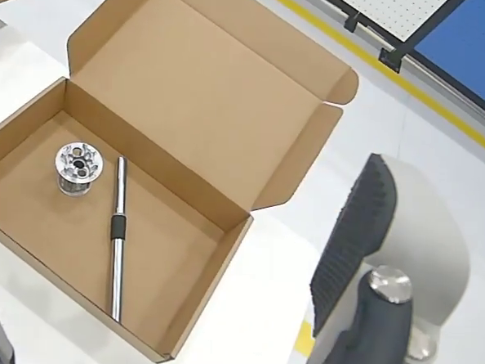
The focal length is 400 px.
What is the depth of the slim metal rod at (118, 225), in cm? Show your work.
Real span ≈ 19.9 cm
Edge pixels: (113, 318), (122, 155)
Span in the image = √((122 - 113)² + (318 - 155)²) = 163 px
Distance = focal length × real span / span in the image = 400 × 19.9 / 163 = 48.8 cm
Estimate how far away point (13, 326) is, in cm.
42.1
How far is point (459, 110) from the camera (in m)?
1.724
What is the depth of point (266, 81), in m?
0.551
